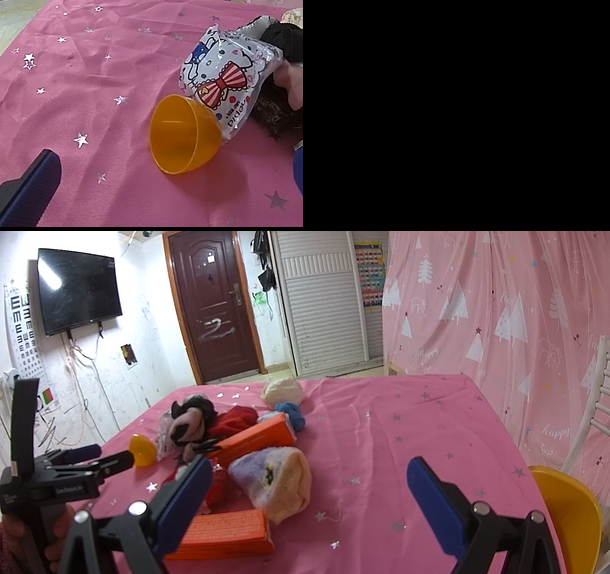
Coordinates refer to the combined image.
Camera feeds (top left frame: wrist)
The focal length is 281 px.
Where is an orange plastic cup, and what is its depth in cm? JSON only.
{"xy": [182, 147], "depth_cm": 15.8}
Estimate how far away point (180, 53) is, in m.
0.246
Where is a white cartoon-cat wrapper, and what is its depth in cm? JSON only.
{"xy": [221, 81], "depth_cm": 16.4}
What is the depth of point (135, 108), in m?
0.189
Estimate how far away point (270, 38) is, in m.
0.169
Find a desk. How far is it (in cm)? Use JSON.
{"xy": [91, 218], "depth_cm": 12.2}
